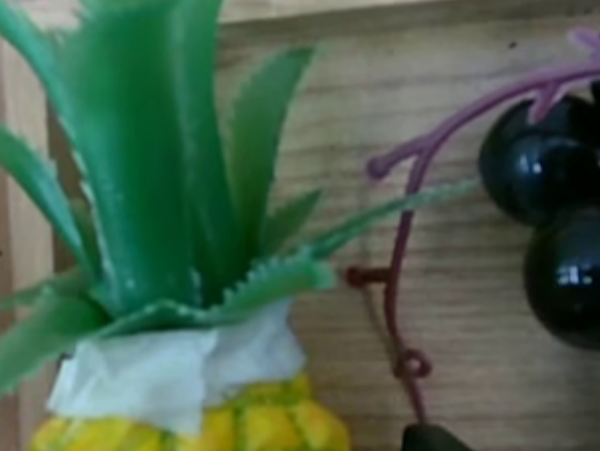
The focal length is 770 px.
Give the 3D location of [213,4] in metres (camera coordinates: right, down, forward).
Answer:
(-0.011, -0.028, 0.099)

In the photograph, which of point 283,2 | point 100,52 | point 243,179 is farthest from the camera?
point 283,2

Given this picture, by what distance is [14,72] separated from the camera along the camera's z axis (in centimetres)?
13.5

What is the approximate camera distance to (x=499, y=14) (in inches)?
5.16

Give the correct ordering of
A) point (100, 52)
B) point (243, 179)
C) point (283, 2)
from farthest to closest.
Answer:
point (283, 2)
point (243, 179)
point (100, 52)

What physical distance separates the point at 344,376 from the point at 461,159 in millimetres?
44

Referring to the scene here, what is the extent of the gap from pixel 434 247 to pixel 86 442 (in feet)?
0.227

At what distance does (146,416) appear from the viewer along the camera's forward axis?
0.306ft

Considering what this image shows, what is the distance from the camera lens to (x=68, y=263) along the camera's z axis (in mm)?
137

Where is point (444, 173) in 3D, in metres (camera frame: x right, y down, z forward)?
(0.025, -0.009, 0.136)

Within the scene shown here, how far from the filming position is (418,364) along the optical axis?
137 millimetres

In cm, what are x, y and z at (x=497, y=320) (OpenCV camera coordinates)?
(3.4, 1.7, 13.4)

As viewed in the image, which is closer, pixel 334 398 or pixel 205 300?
pixel 205 300

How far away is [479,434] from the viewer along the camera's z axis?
0.440 feet

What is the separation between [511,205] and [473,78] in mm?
32

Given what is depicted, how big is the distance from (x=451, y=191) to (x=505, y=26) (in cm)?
3.0

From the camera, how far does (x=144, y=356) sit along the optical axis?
0.311 feet

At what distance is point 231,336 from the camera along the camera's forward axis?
0.097 m

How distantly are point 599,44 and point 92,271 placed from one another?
0.072 metres

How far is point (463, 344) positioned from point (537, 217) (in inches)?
1.27

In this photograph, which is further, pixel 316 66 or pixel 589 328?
pixel 316 66

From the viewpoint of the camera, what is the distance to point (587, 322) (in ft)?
0.329

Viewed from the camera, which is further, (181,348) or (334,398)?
(334,398)
